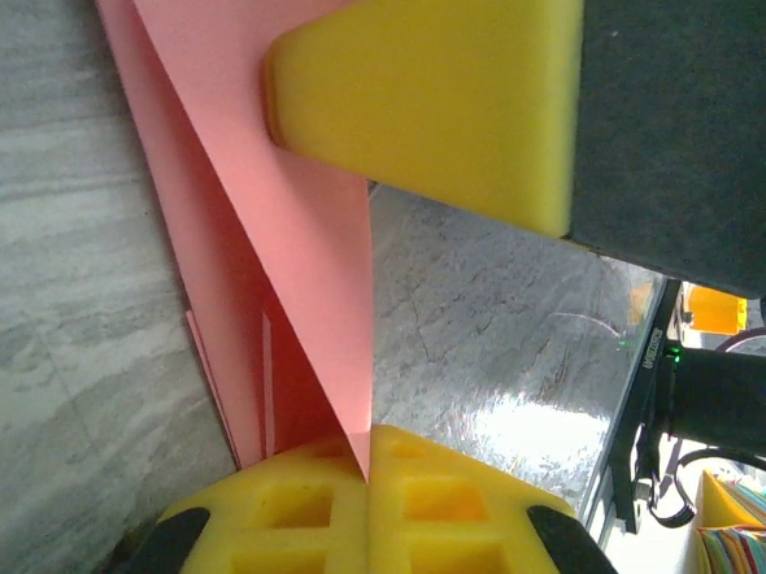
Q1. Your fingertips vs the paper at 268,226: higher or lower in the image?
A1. Lower.

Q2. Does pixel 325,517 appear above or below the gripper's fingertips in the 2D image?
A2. Below.

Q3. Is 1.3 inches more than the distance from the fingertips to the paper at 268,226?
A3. No.

